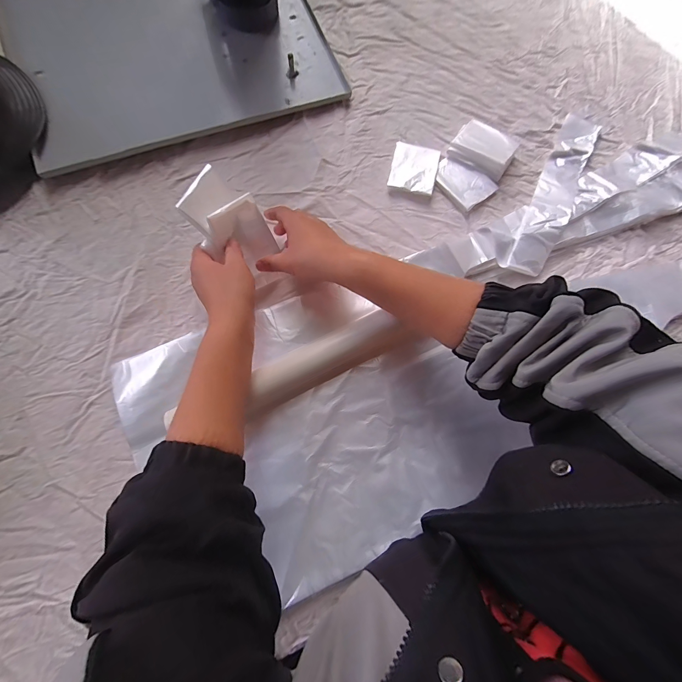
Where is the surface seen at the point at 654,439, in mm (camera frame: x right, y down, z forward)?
(180, 56, 180)

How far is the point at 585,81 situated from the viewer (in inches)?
19.40

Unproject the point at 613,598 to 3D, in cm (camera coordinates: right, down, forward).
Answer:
(12.6, 11.9, 14.5)

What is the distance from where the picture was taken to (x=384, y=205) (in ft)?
1.43

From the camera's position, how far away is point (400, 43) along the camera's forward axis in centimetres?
50.1

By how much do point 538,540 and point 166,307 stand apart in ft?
1.40

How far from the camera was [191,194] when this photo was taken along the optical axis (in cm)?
32.0

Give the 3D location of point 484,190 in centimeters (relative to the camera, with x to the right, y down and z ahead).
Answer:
(20.2, -21.2, 44.1)

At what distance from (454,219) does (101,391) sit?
0.50 metres

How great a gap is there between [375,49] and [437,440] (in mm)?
595

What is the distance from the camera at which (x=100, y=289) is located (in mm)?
394

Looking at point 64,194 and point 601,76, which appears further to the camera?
point 601,76

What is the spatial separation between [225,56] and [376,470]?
61.7 centimetres

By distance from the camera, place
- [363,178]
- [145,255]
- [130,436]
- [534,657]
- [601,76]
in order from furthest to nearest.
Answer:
[601,76]
[363,178]
[145,255]
[130,436]
[534,657]

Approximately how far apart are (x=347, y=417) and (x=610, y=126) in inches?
23.11

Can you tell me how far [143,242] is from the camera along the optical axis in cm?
40.8

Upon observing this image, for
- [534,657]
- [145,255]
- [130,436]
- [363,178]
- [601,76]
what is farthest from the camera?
[601,76]

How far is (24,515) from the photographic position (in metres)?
0.34

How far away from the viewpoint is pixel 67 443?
14.02 inches

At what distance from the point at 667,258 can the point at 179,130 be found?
70.0 cm

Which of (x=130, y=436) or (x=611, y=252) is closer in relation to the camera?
(x=130, y=436)

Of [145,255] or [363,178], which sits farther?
[363,178]

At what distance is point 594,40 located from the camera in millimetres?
508
